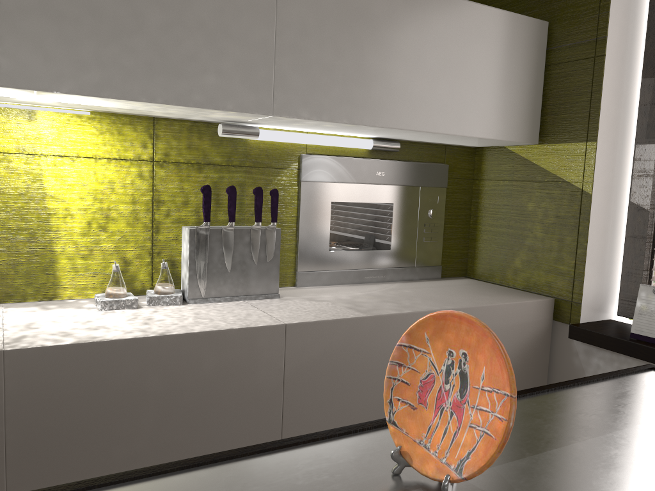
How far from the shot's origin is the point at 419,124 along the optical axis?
5.87 ft

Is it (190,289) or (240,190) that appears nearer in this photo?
(190,289)

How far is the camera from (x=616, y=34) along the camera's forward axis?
6.12 ft

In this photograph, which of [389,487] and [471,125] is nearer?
[389,487]

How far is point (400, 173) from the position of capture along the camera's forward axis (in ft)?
7.11

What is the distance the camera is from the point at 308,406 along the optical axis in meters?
1.55

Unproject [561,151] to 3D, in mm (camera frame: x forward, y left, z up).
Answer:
(2002, -825, 333)

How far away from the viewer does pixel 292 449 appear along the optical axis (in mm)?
698

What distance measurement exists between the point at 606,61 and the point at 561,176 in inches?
15.7

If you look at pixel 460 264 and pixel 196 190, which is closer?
pixel 196 190

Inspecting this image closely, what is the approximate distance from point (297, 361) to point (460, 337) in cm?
95

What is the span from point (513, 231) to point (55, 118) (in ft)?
5.34

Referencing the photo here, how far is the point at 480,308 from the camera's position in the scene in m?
1.84

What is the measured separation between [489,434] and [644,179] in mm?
1665

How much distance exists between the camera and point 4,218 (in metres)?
1.54

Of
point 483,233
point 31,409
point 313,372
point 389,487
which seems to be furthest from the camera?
point 483,233

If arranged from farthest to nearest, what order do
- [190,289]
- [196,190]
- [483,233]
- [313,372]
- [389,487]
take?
1. [483,233]
2. [196,190]
3. [190,289]
4. [313,372]
5. [389,487]

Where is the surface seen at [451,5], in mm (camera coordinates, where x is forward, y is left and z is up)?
(1797, -394, 761)

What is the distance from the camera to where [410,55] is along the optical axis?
1.74 meters

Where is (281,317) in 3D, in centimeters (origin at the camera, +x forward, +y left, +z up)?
(156, 13, -20)

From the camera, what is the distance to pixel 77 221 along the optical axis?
1.64 meters

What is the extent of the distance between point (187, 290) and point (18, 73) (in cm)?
72

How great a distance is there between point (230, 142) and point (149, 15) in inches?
21.3
